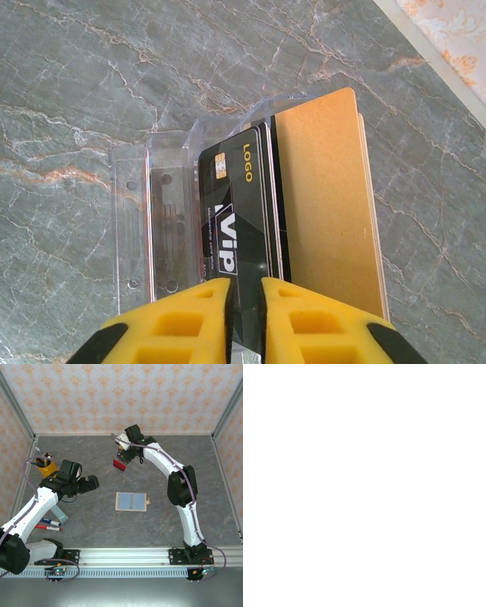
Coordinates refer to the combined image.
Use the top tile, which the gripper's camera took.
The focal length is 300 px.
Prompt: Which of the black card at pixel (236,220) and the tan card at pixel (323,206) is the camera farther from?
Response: the black card

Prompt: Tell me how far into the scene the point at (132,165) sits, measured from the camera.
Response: 7.7 inches

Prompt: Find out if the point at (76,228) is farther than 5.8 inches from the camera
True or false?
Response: true

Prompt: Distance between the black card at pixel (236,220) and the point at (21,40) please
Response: 7.8 inches

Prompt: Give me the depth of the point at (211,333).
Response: 2.4 inches

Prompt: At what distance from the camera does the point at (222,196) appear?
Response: 4.9 inches

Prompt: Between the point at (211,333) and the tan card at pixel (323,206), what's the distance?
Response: 2.1 inches

